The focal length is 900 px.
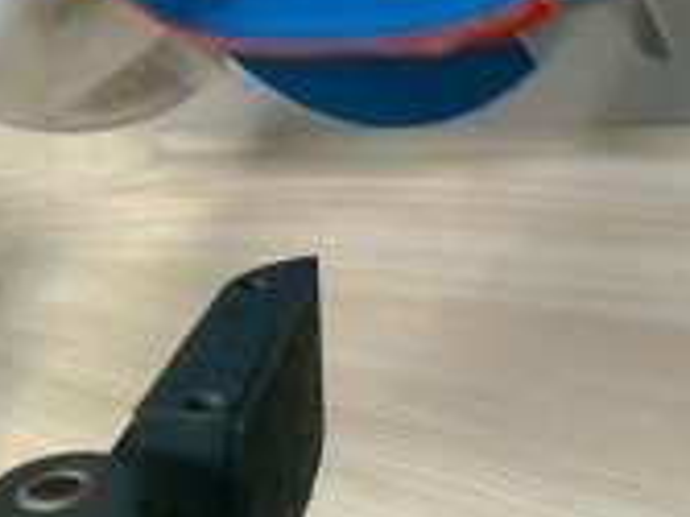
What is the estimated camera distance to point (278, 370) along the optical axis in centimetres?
8.4

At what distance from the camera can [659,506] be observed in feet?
0.647

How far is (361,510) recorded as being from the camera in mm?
251

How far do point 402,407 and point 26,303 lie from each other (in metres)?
0.229

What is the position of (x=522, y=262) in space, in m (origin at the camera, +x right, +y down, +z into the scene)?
(0.051, 0.001, 0.252)

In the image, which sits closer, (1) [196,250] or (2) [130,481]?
(2) [130,481]

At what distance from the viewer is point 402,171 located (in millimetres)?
300

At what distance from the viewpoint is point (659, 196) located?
9.12 inches

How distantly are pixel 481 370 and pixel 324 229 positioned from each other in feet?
0.299

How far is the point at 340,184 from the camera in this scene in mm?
318

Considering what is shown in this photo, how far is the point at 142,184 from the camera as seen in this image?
0.405 m

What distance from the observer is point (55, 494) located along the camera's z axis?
71 millimetres

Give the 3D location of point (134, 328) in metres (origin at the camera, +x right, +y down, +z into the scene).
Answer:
(-0.080, 0.027, 0.359)

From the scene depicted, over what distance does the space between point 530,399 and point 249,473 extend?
16.7 centimetres

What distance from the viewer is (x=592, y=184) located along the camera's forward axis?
247 millimetres

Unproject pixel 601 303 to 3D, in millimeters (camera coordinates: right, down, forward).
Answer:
(67, 12, 230)

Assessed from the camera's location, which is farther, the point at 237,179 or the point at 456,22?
the point at 237,179

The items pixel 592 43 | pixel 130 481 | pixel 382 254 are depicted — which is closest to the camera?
pixel 130 481

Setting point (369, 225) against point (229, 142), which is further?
point (229, 142)

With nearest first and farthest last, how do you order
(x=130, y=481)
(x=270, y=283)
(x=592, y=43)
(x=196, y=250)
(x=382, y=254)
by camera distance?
(x=130, y=481) → (x=270, y=283) → (x=592, y=43) → (x=382, y=254) → (x=196, y=250)

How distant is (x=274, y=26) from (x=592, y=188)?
120 mm

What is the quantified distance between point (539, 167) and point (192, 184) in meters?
0.167

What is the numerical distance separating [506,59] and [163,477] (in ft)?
0.576
